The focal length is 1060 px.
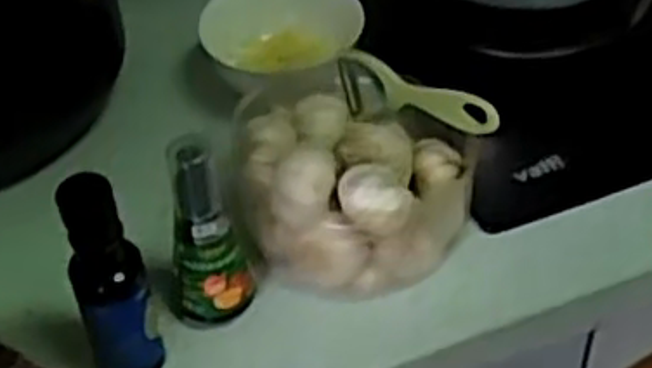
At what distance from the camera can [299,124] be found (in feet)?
2.410

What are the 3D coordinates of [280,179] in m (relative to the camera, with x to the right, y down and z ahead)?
(-0.029, -0.003, 0.659)

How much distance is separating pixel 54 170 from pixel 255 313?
0.211 m

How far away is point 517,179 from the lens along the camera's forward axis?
78.4 centimetres

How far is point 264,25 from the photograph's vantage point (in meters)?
0.859

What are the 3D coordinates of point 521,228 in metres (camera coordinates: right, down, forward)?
(0.138, 0.031, 0.753)

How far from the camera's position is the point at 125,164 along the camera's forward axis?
808 mm

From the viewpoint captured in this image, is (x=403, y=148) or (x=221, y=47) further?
(x=221, y=47)

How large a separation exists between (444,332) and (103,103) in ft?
1.098

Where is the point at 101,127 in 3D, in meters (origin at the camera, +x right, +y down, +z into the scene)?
(-0.176, -0.044, 0.832)

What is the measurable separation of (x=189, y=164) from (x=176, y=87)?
0.822 feet

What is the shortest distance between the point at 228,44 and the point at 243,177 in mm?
203

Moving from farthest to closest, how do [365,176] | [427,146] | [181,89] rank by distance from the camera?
[181,89], [427,146], [365,176]

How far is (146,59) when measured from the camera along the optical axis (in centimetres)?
86.4

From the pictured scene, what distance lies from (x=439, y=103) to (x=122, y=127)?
262 millimetres

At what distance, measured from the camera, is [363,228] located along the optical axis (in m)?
0.658

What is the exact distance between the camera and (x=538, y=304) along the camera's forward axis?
70.8cm

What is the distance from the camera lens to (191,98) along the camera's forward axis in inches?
33.74

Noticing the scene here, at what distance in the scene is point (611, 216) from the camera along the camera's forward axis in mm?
762

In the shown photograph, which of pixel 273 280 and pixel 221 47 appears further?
pixel 221 47

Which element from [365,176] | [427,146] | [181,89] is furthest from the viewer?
[181,89]

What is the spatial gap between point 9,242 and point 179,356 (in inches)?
6.50
